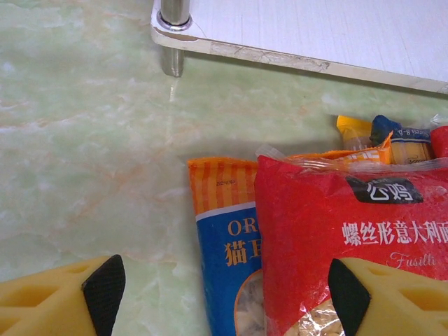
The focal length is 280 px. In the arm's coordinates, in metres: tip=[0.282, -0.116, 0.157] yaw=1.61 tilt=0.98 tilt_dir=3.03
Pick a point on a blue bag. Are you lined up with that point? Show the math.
Blue bag: pixel (227, 245)
Spot straight below the gripper: (188, 280)
Gap right in the image ~ 0.022 m
Gap up in the image ~ 0.022 m
Image right, in the arm's axes = (cos(yaw), sin(yaw)) = (cos(1.61), sin(1.61)) = (-0.039, 0.999)
Image up, in the arm's axes = (-sin(yaw), cos(yaw)) = (-0.999, -0.039)
Move = gap right * image right + gap up * image up = 0.022 * (-0.039, 0.999) + 0.022 * (-0.999, -0.039) = (-0.023, 0.021) m
New position = tip + move = (0.282, -0.116) + (-0.023, 0.021) = (0.259, -0.095) m
Distance to move = sqrt((-0.023)**2 + 0.021**2) = 0.031 m
Lined up (within 0.02 m)? 0.031 >= 0.02, so no
